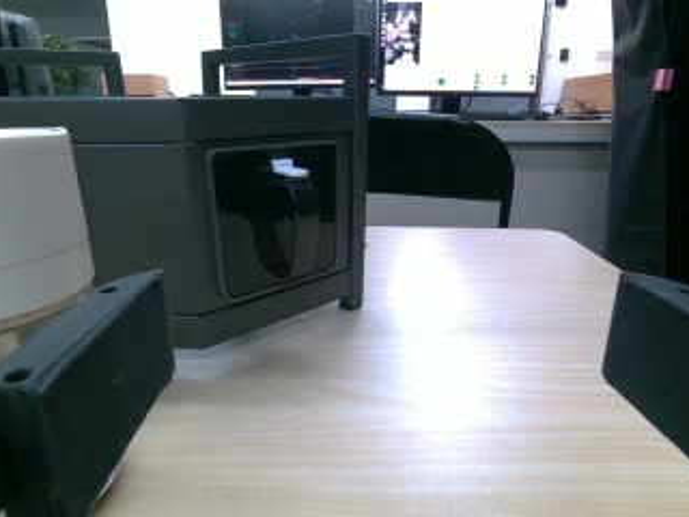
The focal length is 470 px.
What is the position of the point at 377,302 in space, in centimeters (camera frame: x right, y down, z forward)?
(2.1, 2.8, 29.7)

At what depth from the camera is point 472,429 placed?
0.173m

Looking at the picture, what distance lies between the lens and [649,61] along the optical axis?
1186mm

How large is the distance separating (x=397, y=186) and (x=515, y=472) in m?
0.896

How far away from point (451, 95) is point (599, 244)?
766 millimetres

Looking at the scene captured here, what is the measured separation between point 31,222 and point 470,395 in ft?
0.543

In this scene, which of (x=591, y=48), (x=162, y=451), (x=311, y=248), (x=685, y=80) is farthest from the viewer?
(x=591, y=48)

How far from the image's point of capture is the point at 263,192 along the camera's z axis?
204 mm

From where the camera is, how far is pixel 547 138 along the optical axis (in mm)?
1555

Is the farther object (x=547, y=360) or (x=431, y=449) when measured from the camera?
(x=547, y=360)

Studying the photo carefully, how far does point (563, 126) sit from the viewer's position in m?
1.538

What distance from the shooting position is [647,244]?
1.228 meters

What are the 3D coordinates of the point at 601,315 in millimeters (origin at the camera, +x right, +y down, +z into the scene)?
(152, 34, 275)

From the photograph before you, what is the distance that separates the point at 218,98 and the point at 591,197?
1.679 meters

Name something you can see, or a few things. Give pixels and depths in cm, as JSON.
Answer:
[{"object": "grey box", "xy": [145, 216], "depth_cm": 19.4}]

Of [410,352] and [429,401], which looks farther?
[410,352]

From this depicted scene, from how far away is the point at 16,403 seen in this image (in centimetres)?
5.7

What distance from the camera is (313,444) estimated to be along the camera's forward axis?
0.538 ft
